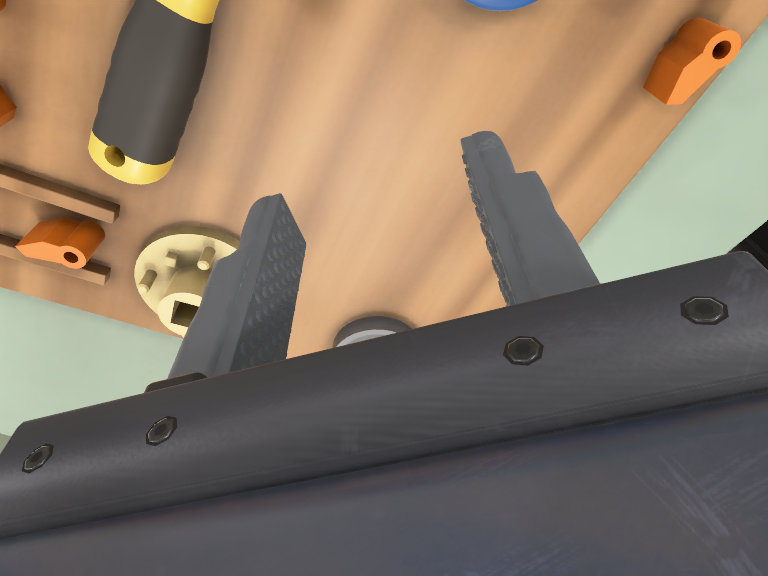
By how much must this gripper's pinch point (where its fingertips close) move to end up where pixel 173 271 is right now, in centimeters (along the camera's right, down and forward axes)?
(-11.4, 1.9, 12.5)

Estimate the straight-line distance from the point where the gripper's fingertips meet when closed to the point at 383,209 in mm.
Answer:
113

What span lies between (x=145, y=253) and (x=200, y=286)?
0.037 m

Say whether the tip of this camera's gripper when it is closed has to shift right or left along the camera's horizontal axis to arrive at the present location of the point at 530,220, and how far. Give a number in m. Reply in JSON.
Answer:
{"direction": "right", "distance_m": 0.032}

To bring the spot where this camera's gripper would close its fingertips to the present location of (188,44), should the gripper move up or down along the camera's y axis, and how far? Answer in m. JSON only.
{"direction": "up", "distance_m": 0.064}

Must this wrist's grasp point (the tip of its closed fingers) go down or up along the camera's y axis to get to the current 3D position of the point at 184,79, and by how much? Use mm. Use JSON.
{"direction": "up", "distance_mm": 54}

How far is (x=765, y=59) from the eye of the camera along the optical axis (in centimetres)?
23.0

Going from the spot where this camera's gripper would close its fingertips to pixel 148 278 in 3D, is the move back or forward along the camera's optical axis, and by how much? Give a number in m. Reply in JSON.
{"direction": "forward", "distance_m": 0.118}

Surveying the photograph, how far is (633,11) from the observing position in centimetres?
20.9

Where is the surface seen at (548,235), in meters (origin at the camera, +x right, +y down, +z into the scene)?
(0.032, -0.010, 0.097)

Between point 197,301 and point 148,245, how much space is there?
4.2 centimetres

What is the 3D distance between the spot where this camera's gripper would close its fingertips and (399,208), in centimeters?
11.3

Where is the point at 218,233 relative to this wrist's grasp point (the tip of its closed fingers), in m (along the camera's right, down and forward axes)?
(-0.087, -0.001, 0.116)

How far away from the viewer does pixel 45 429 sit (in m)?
0.079

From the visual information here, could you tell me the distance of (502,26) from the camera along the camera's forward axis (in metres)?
0.212

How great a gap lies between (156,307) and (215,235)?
6.4cm

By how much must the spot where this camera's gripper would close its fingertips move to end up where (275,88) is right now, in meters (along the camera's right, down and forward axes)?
(-0.047, -0.061, 0.072)

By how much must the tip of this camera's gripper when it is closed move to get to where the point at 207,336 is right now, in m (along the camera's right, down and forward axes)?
(-0.035, 0.039, -0.048)

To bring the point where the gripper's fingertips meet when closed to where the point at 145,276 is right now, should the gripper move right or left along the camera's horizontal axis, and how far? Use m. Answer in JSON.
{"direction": "left", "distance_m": 0.127}

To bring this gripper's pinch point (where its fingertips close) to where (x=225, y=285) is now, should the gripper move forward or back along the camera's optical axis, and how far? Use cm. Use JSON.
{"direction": "back", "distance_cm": 3.4}
